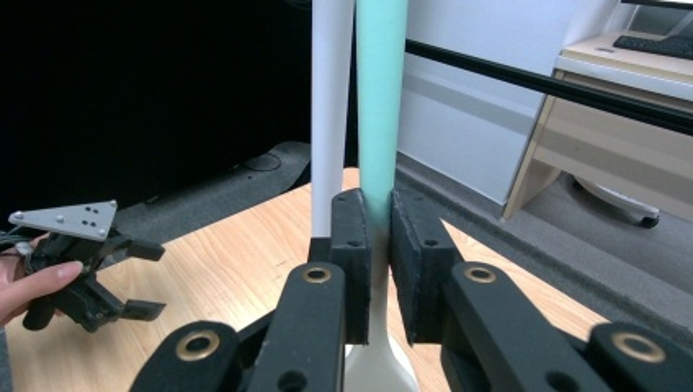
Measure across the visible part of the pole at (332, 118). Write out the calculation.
Actual size ≈ 1.8 cm
Endpoints: (311, 118), (346, 119)
Size in the image = √((346 - 311)² + (119 - 118)²) = 35 px
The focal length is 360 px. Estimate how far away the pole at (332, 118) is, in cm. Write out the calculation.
Distance = focal length · actual size / size in the image = 360 · 1.8 / 35 = 18.5 cm
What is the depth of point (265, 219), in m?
0.612
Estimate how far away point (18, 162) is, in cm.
115.1
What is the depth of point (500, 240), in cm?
150.8
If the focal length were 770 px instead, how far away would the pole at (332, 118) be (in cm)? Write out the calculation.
Distance = focal length · actual size / size in the image = 770 · 1.8 / 35 = 39.6 cm
